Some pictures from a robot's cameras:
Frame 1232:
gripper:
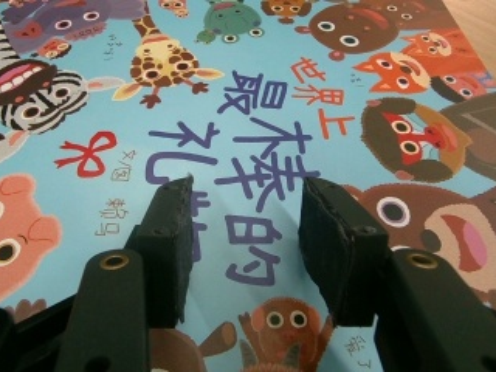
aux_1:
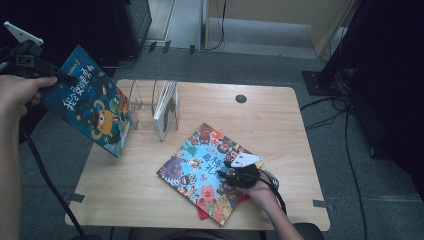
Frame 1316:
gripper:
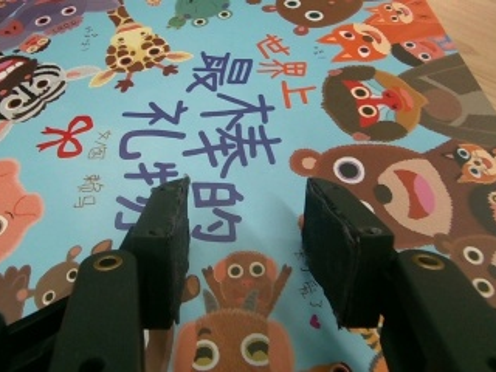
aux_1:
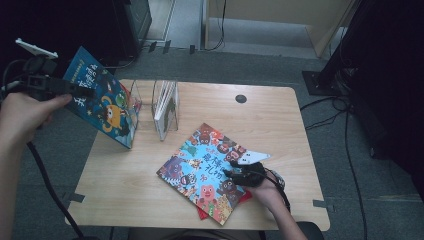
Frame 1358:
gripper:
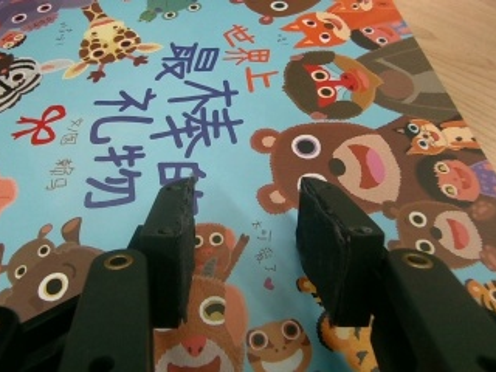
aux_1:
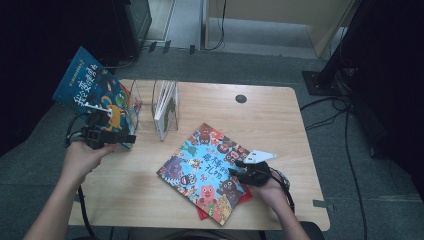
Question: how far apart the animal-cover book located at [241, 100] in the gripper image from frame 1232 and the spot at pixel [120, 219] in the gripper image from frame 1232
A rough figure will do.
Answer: 73 millimeters

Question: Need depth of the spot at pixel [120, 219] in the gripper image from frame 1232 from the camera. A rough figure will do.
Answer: 112 millimeters

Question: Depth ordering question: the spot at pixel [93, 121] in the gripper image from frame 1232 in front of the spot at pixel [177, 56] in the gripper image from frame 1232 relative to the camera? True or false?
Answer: true

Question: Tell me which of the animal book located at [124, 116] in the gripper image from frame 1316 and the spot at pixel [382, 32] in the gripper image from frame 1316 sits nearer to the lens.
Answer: the animal book located at [124, 116] in the gripper image from frame 1316

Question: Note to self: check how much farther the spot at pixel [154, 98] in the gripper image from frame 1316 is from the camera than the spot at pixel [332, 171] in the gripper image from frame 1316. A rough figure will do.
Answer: 20 millimeters

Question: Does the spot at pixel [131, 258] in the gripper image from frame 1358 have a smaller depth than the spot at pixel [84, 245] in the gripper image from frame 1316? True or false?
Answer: true

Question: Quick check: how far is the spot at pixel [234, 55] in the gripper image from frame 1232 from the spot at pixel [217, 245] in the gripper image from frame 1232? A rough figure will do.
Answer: 100 millimeters

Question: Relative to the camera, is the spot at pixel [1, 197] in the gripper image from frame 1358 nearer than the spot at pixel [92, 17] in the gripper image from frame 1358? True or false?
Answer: true

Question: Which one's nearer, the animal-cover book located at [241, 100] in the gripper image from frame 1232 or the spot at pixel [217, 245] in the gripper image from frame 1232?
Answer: the spot at pixel [217, 245] in the gripper image from frame 1232

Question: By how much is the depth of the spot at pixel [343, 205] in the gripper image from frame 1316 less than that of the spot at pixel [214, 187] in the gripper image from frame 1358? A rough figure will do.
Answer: 44 millimeters

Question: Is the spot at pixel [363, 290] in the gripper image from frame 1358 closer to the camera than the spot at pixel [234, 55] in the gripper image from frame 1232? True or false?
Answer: true

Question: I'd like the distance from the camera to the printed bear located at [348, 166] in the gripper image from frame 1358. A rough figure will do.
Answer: 129 millimeters

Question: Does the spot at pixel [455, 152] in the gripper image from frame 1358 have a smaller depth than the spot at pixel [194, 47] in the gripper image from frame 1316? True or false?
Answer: true

